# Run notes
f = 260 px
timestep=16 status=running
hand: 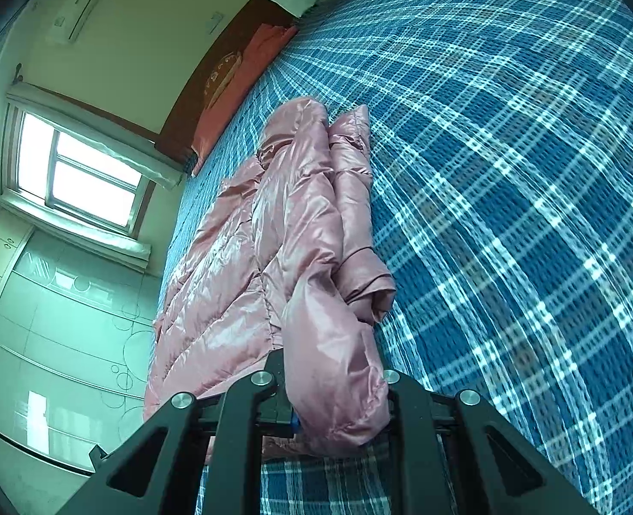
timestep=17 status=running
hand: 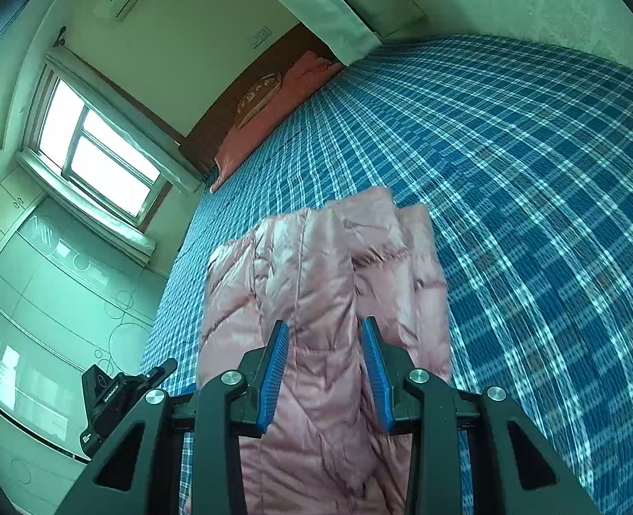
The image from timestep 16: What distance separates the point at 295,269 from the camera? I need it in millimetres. 124 millimeters.
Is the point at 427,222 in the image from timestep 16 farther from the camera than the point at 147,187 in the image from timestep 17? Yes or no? No.
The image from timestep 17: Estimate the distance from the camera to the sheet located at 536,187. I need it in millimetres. 161 millimeters.
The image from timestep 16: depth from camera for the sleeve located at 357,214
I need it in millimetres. 141 millimeters.
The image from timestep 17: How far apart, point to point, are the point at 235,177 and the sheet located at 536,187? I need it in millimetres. 1162 millimeters.
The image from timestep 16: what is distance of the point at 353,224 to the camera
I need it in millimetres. 139 millimeters.
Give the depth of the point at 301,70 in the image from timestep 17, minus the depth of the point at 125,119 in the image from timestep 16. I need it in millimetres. -204 millimeters.
